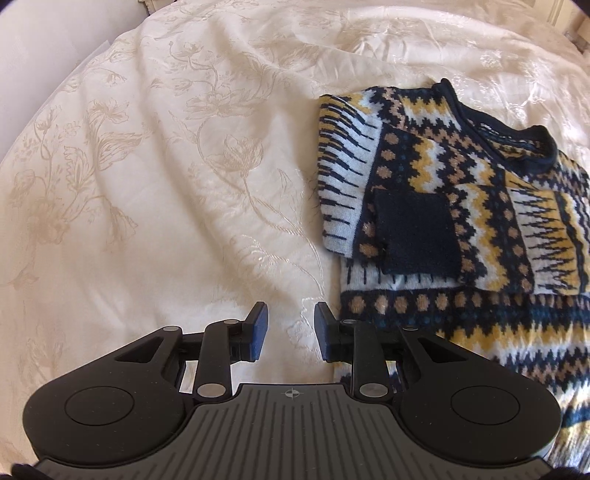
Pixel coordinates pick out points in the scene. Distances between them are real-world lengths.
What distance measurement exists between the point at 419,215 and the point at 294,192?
0.322ft

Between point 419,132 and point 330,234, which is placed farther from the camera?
point 419,132

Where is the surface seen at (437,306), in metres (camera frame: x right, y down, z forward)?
(0.105, 0.042, 0.173)

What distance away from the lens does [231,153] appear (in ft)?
0.72

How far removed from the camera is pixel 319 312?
13.1cm

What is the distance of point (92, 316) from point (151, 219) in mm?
99

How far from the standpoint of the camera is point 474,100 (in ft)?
0.82

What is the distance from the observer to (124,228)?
0.646 ft

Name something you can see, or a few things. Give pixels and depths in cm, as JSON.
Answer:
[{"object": "cream bedspread", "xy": [166, 177], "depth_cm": 21.1}, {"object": "small knitted sweater", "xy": [460, 206], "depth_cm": 19.4}, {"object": "navy cuff", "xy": [416, 236], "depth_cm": 18.5}]

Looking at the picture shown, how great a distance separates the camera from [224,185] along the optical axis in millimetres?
208

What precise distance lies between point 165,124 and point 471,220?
292 millimetres

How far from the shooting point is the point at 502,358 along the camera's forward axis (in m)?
0.15

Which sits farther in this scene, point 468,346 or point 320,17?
point 320,17

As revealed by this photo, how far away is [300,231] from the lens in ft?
0.66

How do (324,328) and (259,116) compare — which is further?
(259,116)

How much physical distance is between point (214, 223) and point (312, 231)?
0.07 metres

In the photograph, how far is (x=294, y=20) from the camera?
13.26 inches

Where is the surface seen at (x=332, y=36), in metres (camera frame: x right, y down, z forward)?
(0.060, -0.309, 0.311)
